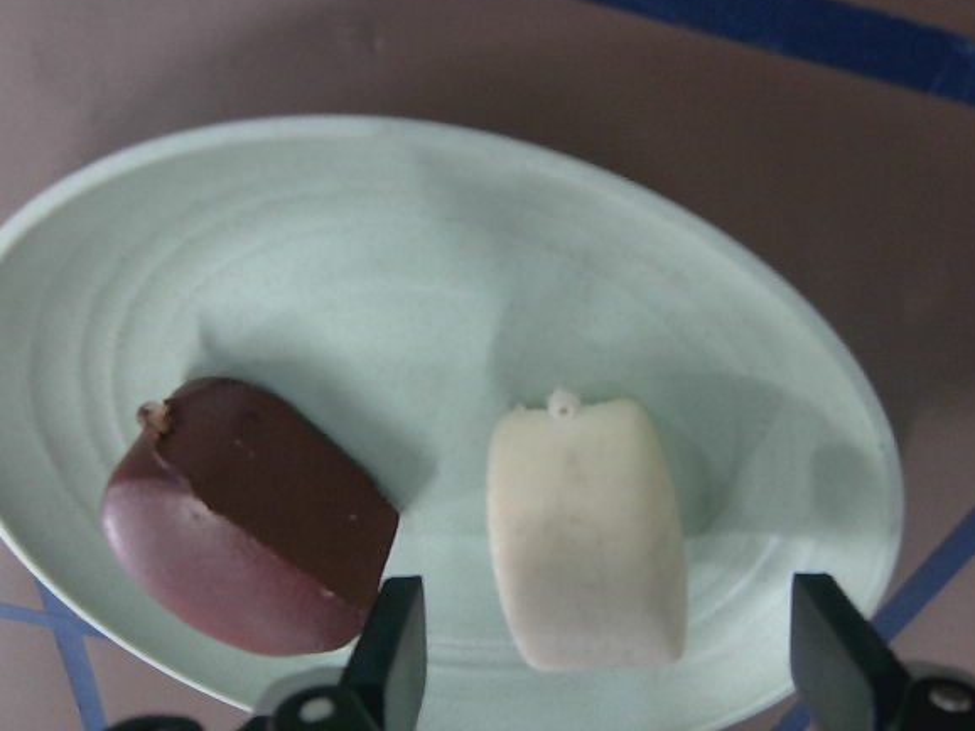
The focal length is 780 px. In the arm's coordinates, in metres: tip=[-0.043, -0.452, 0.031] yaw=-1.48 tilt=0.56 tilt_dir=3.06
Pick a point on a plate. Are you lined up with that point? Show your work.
Plate: at (410, 276)
Where the gripper would land: (604, 608)
Offset right in the image ≈ -0.041 m
Offset up in the image ≈ 0.058 m
Image right, in the arm's axes = (cos(yaw), sin(yaw)) = (cos(-1.48), sin(-1.48)) = (0.091, -0.996)
Image up, in the arm's axes = (-sin(yaw), cos(yaw)) = (0.996, 0.091)
Move = offset right × image right + offset up × image up = -0.041 × (0.091, -0.996) + 0.058 × (0.996, 0.091) = (0.054, 0.046) m
Target = tip + move = (-0.043, -0.452) + (0.054, 0.046) = (0.011, -0.406) m
Length of the move = √(0.054² + 0.046²) = 0.071 m
Lined up (within 0.02 m)? 0.071 ≥ 0.02, so no
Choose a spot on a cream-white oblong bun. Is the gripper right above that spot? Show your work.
Cream-white oblong bun: at (582, 507)
Where the gripper would land: (604, 608)
Offset right in the image ≈ -0.005 m
Offset up in the image ≈ 0.027 m
Image right, in the arm's axes = (cos(yaw), sin(yaw)) = (cos(-1.48), sin(-1.48)) = (0.091, -0.996)
Image up, in the arm's axes = (-sin(yaw), cos(yaw)) = (0.996, 0.091)
Move = offset right × image right + offset up × image up = -0.005 × (0.091, -0.996) + 0.027 × (0.996, 0.091) = (0.026, 0.007) m
Target = tip + move = (-0.043, -0.452) + (0.026, 0.007) = (-0.017, -0.445) m
Length of the move = √(0.026² + 0.007²) = 0.027 m
Lined up (within 0.02 m)? 0.027 ≥ 0.02, so no
